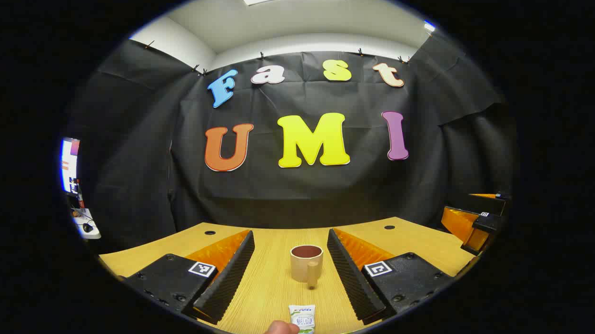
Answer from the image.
What's the camera depth reading for the beige cup at pixel (305,263)?
24.9 cm

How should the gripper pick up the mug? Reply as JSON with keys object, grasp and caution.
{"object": "beige mug", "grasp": "close both fingers on opposite sides of the body, clear of the handle", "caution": "keep it upright and squeeze gently"}

Is the surface at (328,140) nearer than 50 cm to the camera or not? (yes/no)
no

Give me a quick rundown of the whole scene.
Fisheye view over a light wood table, with black fabric hung behind it and colourful letters on the fabric reading "Fast UMI". A beige mug sits between two black and orange gripper fingers that carry square markers. A fingertip and a small white and green packet show at the bottom edge.

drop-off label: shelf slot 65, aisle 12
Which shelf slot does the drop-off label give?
The label gives shelf slot 65.

